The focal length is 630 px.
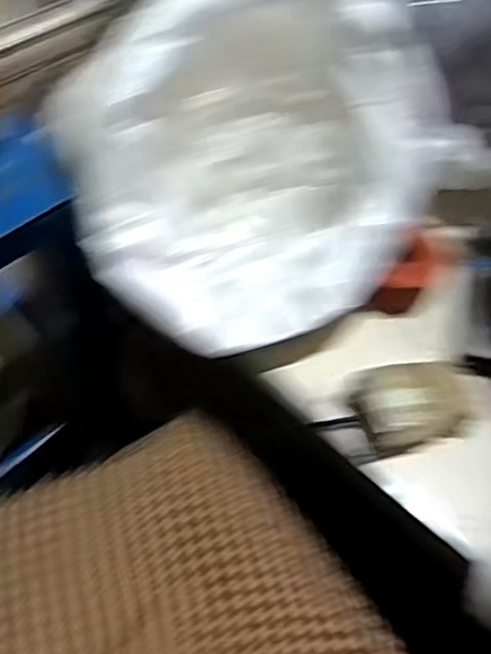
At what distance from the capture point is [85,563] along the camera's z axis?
0.531m

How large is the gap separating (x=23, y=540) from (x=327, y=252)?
37.2cm

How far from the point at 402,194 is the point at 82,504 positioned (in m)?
0.415

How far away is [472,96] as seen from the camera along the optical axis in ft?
2.075

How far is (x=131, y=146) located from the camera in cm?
58.8

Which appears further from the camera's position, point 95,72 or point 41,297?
point 41,297

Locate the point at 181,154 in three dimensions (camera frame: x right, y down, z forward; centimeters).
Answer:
(-6.7, -18.1, 64.7)

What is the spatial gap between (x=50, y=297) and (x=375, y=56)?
2.546 feet

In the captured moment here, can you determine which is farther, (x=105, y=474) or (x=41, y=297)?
(x=41, y=297)

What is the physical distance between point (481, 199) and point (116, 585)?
546 mm

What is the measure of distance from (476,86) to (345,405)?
0.340 meters

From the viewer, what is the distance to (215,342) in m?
0.598

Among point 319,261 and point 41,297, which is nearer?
point 319,261

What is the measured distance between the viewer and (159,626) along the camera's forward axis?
1.638ft

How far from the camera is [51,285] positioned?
1.152m

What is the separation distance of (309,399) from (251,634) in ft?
0.682

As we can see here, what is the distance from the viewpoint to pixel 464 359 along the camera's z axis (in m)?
0.641

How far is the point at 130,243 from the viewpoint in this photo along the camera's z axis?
1.876ft

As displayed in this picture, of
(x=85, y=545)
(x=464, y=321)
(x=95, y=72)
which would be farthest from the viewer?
(x=464, y=321)

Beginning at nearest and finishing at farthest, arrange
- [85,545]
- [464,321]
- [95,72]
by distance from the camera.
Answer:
[85,545] < [95,72] < [464,321]

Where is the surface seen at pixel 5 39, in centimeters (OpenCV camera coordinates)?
(-29.5, -35.2, 72.4)

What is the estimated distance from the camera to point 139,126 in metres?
0.585

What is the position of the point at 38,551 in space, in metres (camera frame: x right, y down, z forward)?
(-0.170, 0.182, 0.532)
